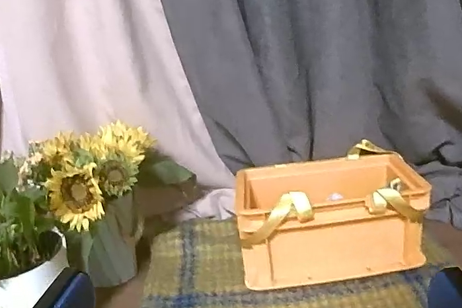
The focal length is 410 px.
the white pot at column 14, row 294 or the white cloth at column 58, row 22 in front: The white pot
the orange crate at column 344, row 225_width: 27.2cm
